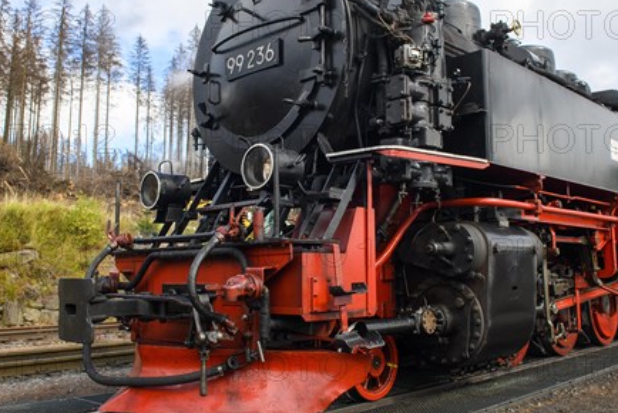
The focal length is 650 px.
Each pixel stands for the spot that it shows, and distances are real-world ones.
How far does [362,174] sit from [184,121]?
3385 centimetres

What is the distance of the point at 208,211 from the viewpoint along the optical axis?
16.9 ft

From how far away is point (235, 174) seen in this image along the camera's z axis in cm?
556

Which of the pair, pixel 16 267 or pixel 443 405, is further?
pixel 16 267

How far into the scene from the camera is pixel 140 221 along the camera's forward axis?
54.0ft

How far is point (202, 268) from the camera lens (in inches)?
176

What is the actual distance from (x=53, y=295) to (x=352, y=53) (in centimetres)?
898

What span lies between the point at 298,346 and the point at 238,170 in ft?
5.40

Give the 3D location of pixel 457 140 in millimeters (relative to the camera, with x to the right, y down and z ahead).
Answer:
(1215, -541, 5215)

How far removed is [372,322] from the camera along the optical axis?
431 centimetres

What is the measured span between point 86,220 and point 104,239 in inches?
22.4

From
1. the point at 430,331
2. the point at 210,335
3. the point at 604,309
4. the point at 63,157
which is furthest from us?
the point at 63,157

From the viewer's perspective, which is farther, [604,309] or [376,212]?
[604,309]

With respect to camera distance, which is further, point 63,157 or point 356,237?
point 63,157

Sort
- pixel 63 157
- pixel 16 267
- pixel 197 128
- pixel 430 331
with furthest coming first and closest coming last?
pixel 63 157 → pixel 16 267 → pixel 197 128 → pixel 430 331

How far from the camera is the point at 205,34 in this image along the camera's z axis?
611 centimetres

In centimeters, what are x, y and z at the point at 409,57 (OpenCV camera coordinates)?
(72, -106, 456)

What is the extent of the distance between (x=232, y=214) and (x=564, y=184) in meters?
3.75

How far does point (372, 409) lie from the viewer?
458 cm

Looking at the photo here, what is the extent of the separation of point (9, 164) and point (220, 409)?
749 inches

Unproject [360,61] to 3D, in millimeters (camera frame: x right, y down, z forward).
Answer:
(385, -1072, 4748)

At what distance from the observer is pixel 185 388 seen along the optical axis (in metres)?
4.25

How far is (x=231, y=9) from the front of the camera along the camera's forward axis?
5659mm
